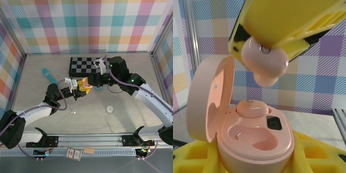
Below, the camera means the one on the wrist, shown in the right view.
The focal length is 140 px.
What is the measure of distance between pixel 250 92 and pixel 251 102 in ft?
2.27

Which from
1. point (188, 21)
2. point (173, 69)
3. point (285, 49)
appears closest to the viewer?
point (285, 49)

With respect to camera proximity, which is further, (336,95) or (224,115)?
(336,95)

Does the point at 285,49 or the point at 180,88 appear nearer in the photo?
the point at 285,49

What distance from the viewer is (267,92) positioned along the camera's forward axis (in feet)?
2.49

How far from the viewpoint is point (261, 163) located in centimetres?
5.5

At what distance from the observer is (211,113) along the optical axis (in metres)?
0.08

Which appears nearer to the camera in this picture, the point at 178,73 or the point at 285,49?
the point at 285,49

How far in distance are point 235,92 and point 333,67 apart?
512 millimetres

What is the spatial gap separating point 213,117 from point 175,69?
0.72 metres

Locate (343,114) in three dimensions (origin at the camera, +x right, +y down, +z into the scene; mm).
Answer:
(379, 127, 642)

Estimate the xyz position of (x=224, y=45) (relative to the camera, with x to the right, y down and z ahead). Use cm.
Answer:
(-18.5, -21.3, 73.8)

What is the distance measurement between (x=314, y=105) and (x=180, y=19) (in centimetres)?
79.0

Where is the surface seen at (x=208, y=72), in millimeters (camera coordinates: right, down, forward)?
(-21, -6, 59)

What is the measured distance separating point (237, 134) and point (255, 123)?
13 mm

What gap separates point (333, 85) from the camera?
0.67 m

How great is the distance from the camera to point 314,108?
0.72 meters

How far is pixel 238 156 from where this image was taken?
2.23 inches

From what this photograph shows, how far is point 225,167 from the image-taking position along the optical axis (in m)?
0.06

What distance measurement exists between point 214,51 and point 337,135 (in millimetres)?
686

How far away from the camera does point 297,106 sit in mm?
741

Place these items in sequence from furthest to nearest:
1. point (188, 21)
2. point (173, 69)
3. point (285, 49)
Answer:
point (188, 21), point (173, 69), point (285, 49)

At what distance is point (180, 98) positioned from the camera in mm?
717
